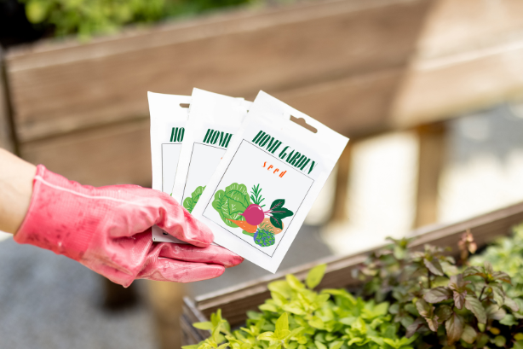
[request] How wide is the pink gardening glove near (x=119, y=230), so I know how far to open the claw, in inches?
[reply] 3.5 in
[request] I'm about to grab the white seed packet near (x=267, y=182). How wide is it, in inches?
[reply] 4.0 in
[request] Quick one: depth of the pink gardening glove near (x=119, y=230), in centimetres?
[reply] 88.7 cm
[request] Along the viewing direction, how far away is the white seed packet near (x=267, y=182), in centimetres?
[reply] 93.3 cm
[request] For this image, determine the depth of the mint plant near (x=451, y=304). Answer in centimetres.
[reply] 96.0 cm
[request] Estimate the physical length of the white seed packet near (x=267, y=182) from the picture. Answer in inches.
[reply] 6.1 in
